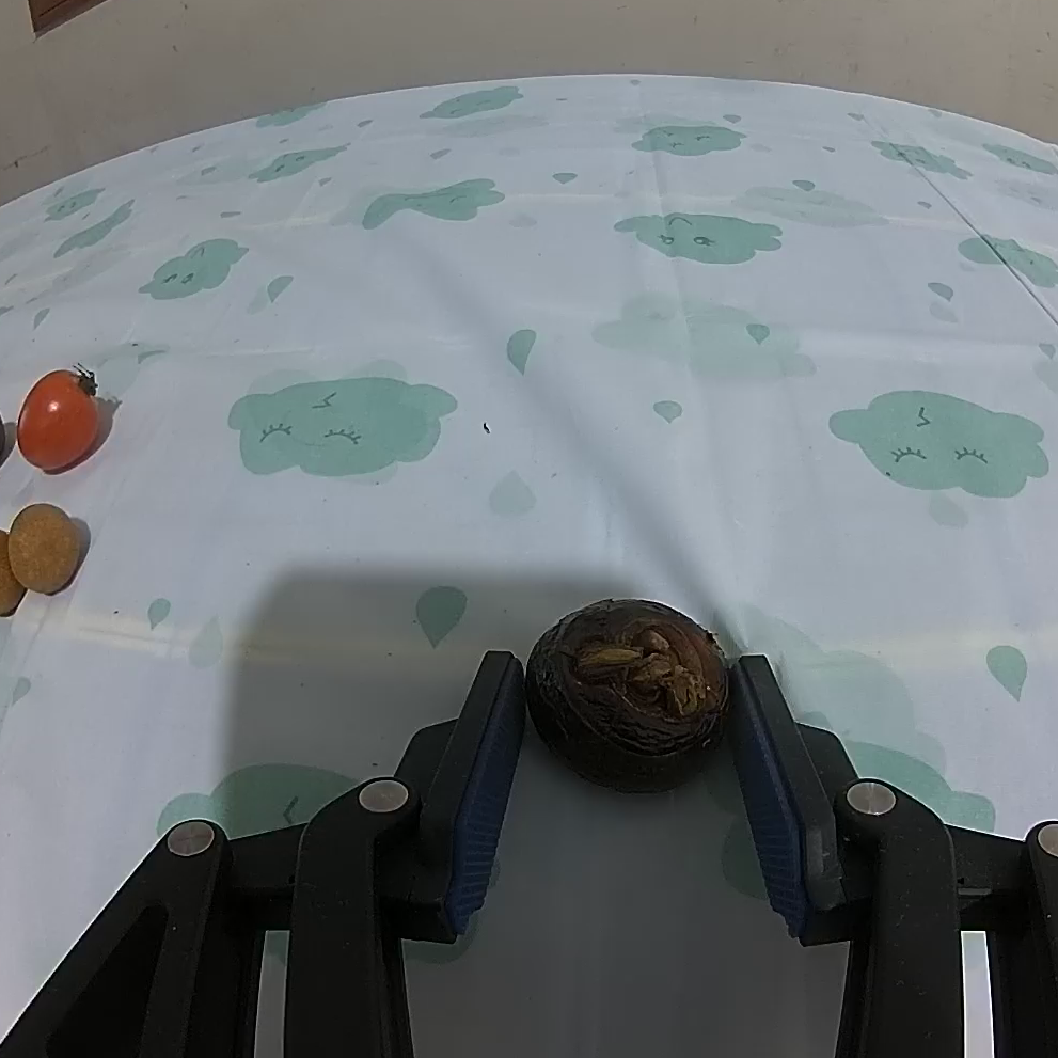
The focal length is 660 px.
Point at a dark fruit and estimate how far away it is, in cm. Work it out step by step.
Position in the image: (625, 682)
Endpoints: (527, 696), (726, 696)
Size in the image = 726 − 527 = 199 px
True size ≈ 3.5 cm
Distance from the camera = focal length × true size / size in the image = 660 × 3.5 / 199 = 11.6 cm
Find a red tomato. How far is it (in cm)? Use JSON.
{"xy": [61, 417], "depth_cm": 15.5}
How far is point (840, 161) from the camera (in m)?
0.315
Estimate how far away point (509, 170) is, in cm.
29.2
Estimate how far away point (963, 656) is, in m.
0.132
